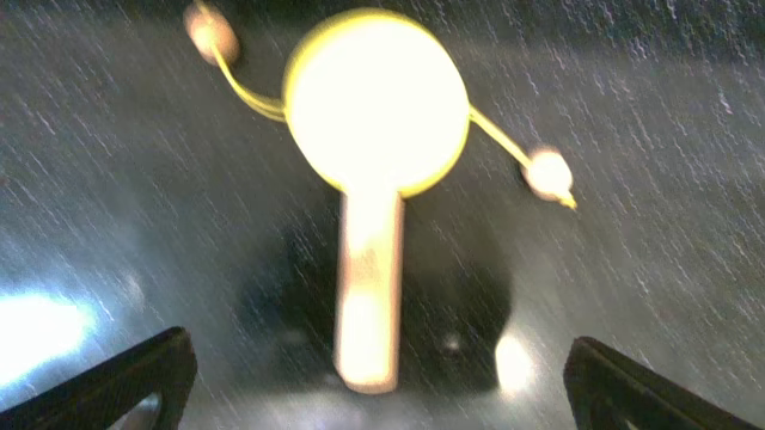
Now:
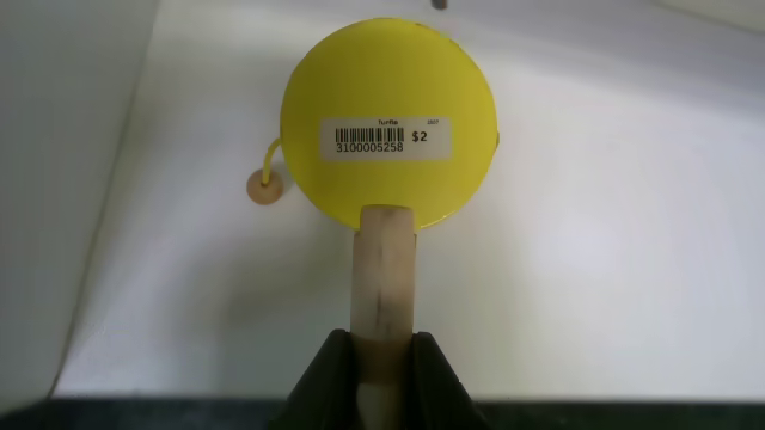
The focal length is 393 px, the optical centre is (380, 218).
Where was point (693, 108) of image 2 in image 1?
out of view
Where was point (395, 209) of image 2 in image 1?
moved
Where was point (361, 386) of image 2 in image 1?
on the gripper
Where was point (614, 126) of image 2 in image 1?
out of view
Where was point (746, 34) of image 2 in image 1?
out of view
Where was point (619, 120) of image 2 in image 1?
out of view
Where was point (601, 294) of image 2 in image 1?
out of view
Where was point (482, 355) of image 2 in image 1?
out of view
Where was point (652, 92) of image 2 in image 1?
out of view
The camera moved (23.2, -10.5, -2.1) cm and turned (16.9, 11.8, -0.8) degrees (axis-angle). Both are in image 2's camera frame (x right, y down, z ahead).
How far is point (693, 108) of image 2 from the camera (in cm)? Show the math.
In image 1: out of view, so can't triangulate
Estimated depth ≈ 21.6 cm
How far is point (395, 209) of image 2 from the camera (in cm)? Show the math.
In image 1: it moved, so can't triangulate
Estimated depth ≈ 8.7 cm
